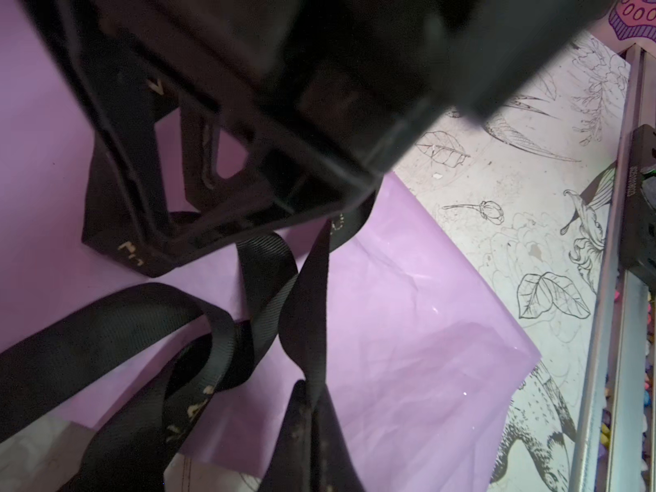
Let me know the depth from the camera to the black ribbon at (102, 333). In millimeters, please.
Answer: 101 millimeters
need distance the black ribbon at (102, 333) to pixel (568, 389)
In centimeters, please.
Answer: 25.9 centimeters
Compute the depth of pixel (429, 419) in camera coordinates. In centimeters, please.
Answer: 12.8 centimeters
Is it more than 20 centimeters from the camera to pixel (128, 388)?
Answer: no
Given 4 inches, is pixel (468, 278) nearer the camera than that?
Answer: no
